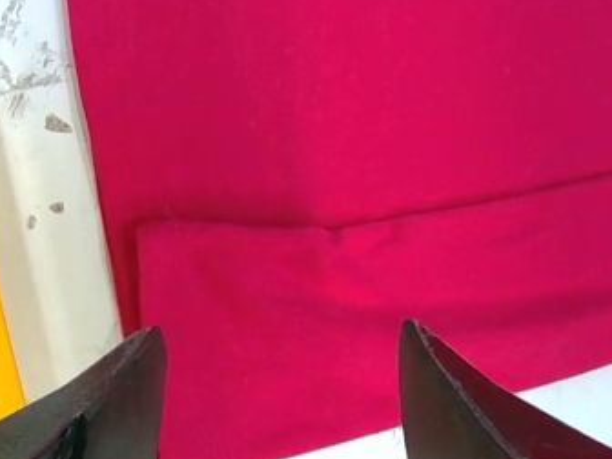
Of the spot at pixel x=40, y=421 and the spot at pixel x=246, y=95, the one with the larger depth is the spot at pixel x=246, y=95.
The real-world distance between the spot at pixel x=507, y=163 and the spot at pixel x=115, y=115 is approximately 19.6 centimetres.
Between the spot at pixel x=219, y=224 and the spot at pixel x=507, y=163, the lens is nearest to the spot at pixel x=219, y=224.
